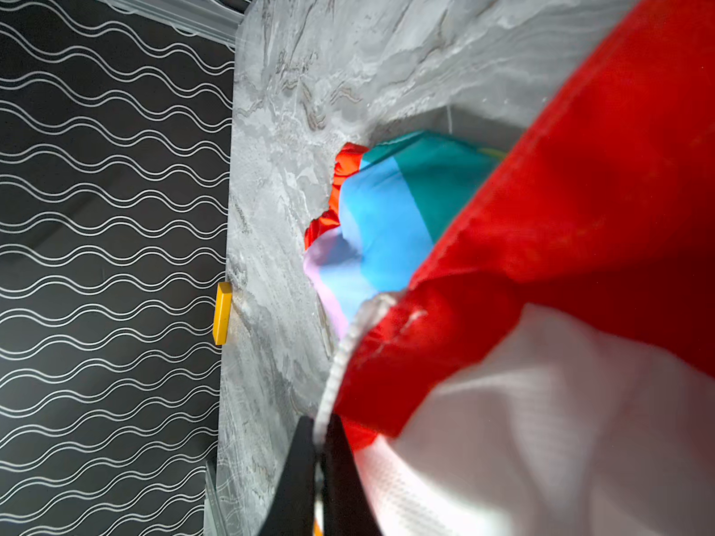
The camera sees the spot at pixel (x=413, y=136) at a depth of 141 mm.
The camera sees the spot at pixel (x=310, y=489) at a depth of 64 mm.
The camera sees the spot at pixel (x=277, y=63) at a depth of 286 mm.
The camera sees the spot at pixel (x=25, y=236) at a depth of 338 mm.
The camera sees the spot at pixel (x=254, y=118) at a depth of 339 mm.
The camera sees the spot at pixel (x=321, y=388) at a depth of 235 mm.
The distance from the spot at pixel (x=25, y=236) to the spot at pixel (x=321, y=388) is 439 mm.
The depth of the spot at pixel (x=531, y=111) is 117 mm.
